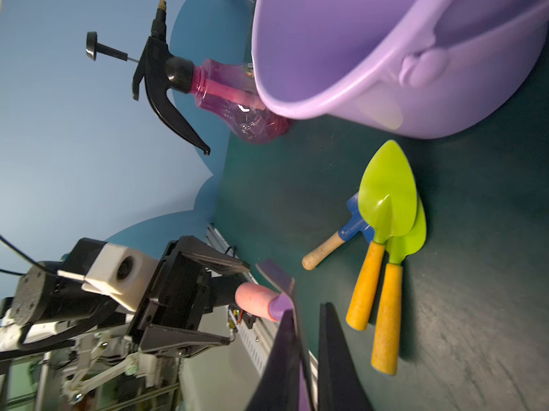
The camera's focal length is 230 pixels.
If you measured straight from pixel (464, 270) to pixel (288, 362) with a ruler, what would you get? (Unit: millimetres) Answer in a sentence.
It's about 222 millimetres.
Which object has the greater depth, pixel (509, 225) or pixel (137, 261)? Answer in a sentence.
The more distant is pixel (137, 261).
What distance separates pixel (509, 188) from the camera? (Unit: millimetres) Answer in a sentence.
It's about 180 millimetres away.
Find the distance between pixel (522, 268) and the camera. (Unit: millimetres) Tell me briefly.
Around 172 millimetres.
